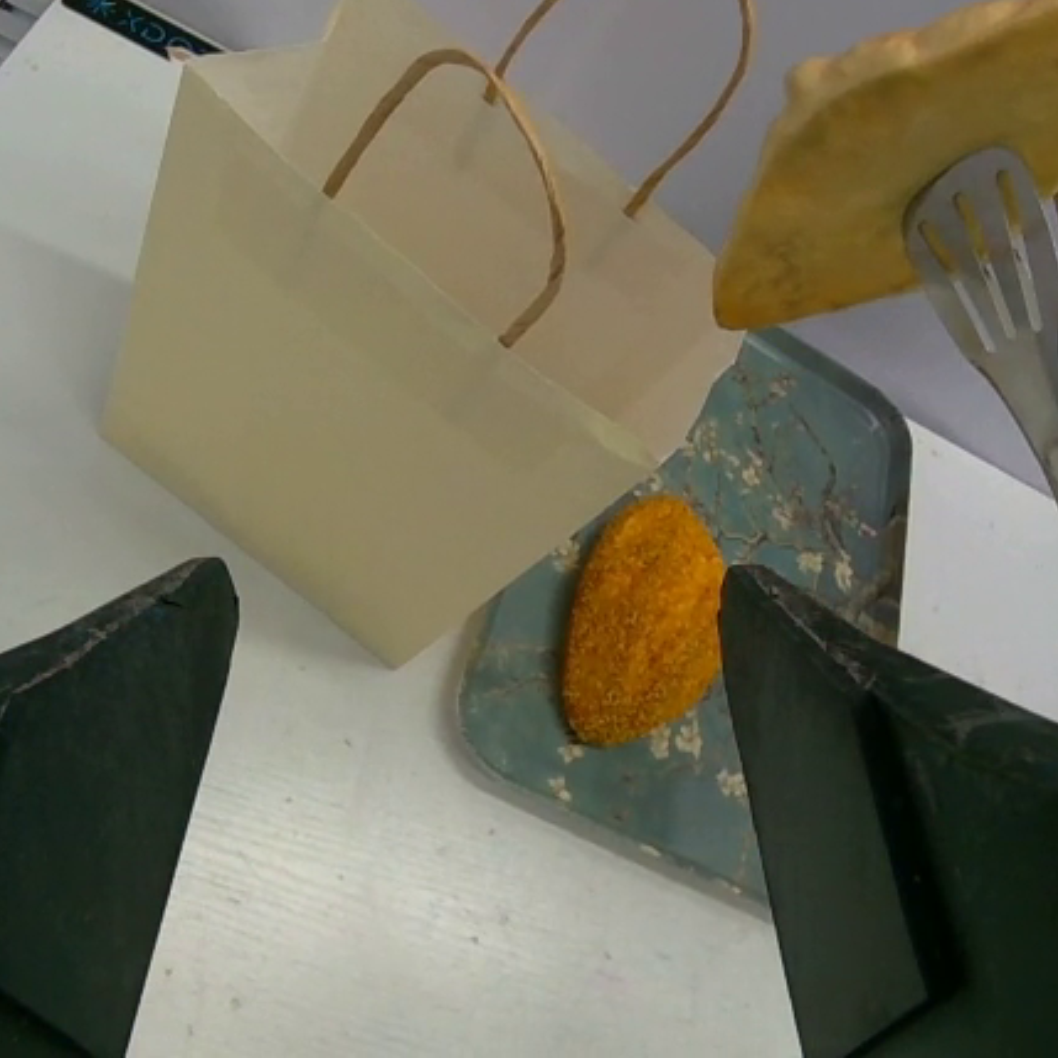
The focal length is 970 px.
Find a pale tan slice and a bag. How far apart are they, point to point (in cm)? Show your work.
Pale tan slice: pixel (1044, 72), depth: about 24.2 cm
Bag: pixel (319, 385), depth: about 40.2 cm
Gap in the image plane: about 22.3 cm
Depth gap = 40.2 - 24.2 = 16.0 cm
Total distance = sqrt(gap in the image plane^2 + depth gap^2) = sqrt(22.3^2 + 16.0^2) = 27.4 cm
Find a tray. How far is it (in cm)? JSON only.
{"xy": [790, 464], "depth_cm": 75.6}
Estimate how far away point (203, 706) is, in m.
0.136
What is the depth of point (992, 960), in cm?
6.6
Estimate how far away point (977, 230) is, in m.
0.274
